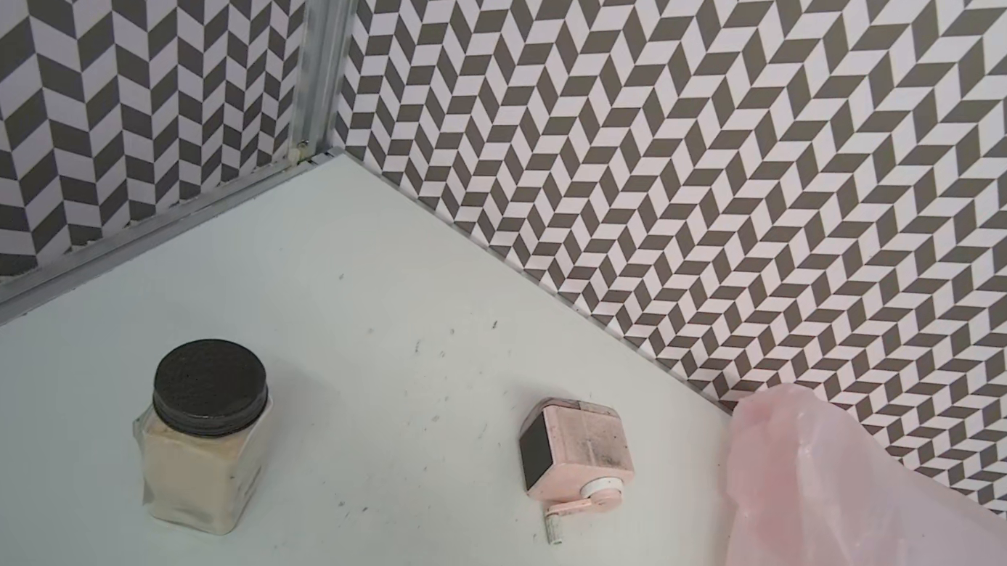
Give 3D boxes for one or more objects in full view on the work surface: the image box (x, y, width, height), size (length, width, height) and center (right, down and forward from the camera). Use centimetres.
1. jar with black lid: [134, 339, 139, 196]; [5.1, 4.2, 10.1]; [-15.4, 8.5, 25.5] cm
2. pink pencil sharpener: [520, 398, 114, 146]; [7.7, 7.1, 6.1]; [5.0, 14.3, 37.4] cm

